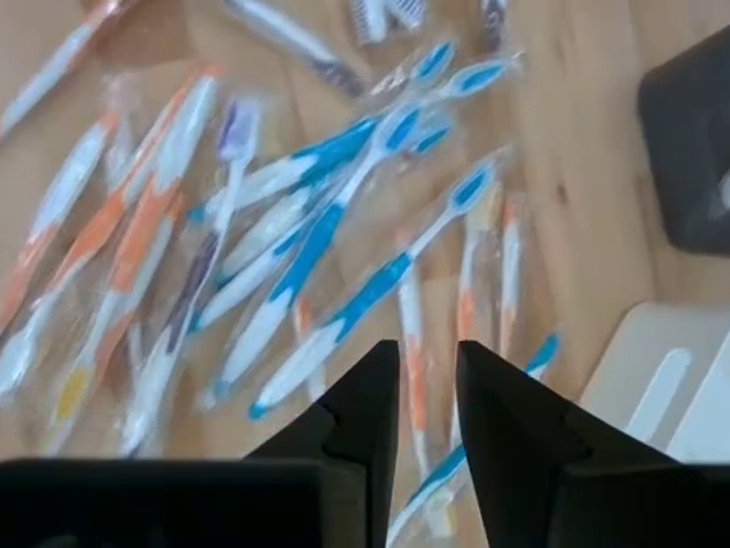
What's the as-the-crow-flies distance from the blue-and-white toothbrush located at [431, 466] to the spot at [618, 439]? 250 millimetres
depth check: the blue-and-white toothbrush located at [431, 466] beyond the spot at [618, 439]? Yes
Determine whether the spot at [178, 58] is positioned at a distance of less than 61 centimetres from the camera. Yes
